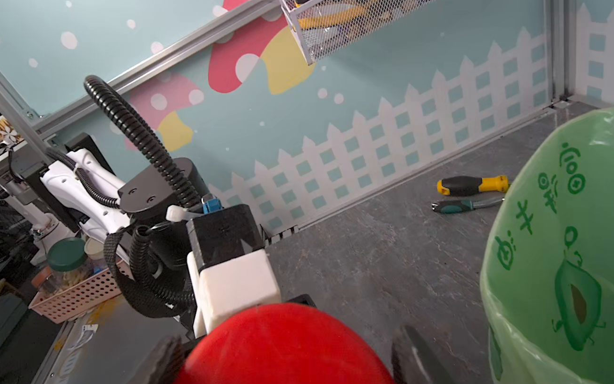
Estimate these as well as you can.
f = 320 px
[request] In this picture, how far from the camera is the spot at pixel (531, 264) (m)?
[reply] 0.226 m
[request] how far apart the spot at pixel (105, 72) and the spot at pixel (379, 179)
(in m)
[reply] 0.630 m
[request] Depth order question: does the spot at pixel (379, 179) come after the spot at pixel (369, 245) going away from the camera? Yes or no?
[reply] Yes
